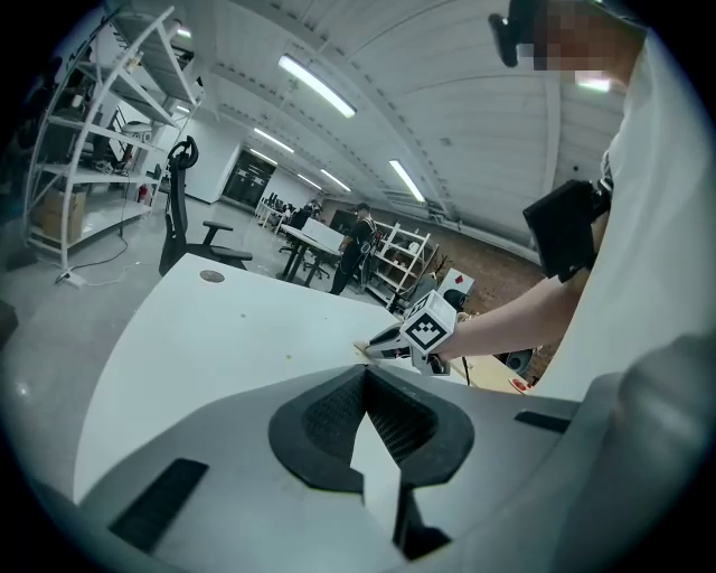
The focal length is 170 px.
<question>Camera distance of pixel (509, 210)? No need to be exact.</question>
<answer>Around 231 centimeters.</answer>
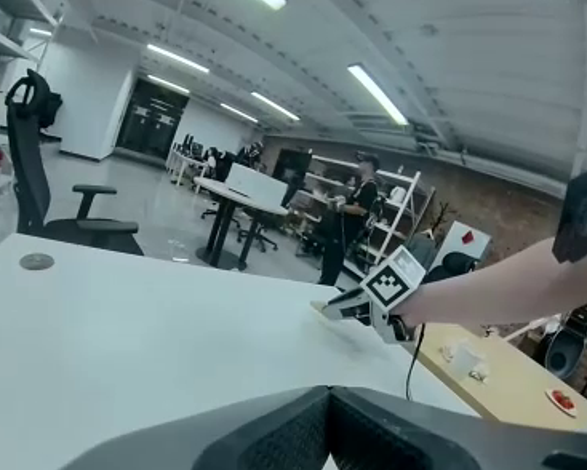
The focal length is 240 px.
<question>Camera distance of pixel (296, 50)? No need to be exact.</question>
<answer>Around 324 centimeters.</answer>
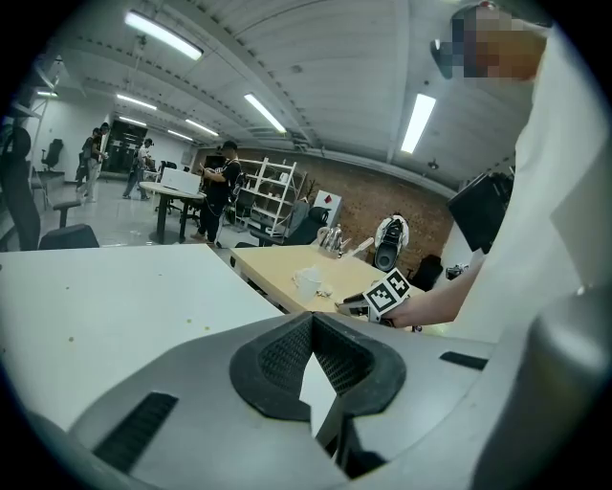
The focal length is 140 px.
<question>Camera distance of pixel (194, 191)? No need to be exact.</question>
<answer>Around 147 centimeters.</answer>
